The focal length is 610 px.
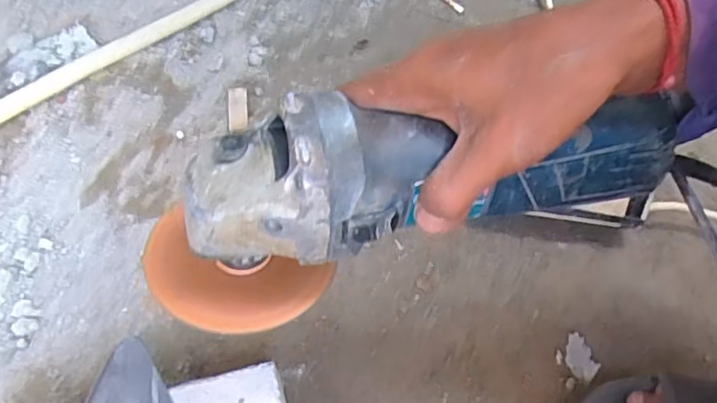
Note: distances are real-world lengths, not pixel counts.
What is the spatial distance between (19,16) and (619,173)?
0.59m

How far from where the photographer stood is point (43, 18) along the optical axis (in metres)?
0.64

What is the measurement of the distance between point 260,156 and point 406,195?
0.07m

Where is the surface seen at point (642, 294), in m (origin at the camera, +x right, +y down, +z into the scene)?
(0.245, 0.080, 0.529)

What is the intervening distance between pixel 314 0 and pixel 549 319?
0.46 meters

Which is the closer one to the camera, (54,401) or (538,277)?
(54,401)

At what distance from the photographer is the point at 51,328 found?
0.48 meters

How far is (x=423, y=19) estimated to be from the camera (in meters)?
0.71

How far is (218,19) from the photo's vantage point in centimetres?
69.2

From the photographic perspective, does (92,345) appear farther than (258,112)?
No

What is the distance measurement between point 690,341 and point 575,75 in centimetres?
34.3

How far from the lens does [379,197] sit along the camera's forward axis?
286 mm

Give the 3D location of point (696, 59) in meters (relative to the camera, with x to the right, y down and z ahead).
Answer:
(0.156, -0.066, 0.283)

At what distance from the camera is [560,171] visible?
0.31m

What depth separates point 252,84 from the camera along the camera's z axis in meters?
0.64

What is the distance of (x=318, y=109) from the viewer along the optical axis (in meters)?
0.28

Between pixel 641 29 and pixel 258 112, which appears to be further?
pixel 258 112

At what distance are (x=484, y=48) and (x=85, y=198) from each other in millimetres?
408

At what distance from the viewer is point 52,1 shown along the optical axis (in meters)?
0.65

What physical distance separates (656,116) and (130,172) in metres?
0.44

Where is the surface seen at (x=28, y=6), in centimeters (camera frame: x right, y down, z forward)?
(-34.0, -20.1, 63.1)

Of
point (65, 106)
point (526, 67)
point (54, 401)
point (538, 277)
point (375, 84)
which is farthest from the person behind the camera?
point (65, 106)

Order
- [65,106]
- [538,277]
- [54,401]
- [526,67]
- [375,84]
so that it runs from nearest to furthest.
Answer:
[526,67] → [375,84] → [54,401] → [538,277] → [65,106]
